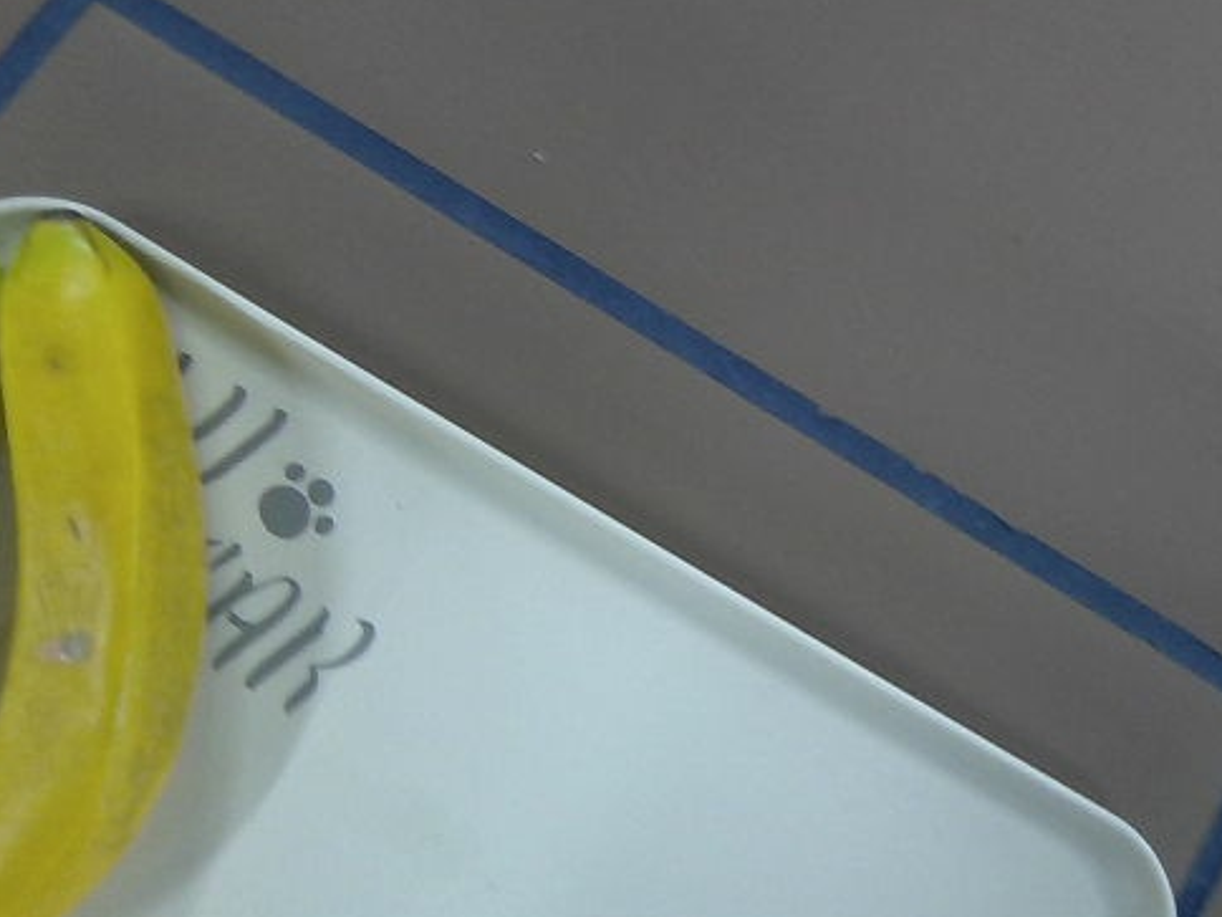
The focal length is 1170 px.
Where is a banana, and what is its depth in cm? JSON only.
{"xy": [107, 637], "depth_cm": 26.4}
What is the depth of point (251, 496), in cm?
30.7
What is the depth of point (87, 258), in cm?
28.0
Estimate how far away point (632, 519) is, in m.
0.324
